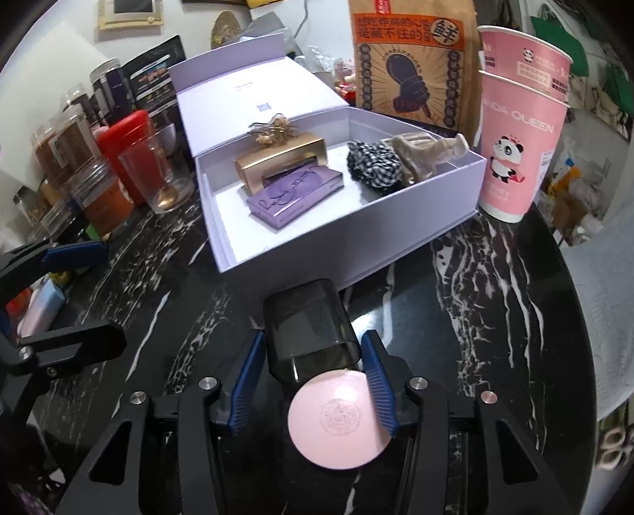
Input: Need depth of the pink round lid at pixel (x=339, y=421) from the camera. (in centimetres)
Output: 9.3cm.
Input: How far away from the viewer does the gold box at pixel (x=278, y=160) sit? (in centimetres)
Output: The camera is 25.1cm from the gold box at pixel (x=278, y=160).
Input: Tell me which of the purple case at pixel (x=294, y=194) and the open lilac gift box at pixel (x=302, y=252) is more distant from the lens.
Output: It would be the purple case.
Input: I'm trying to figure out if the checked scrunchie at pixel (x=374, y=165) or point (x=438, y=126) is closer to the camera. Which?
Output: It's the checked scrunchie at pixel (x=374, y=165).
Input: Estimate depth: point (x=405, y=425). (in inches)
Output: 2.4in or so.
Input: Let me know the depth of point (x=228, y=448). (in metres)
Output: Approximately 0.103m.
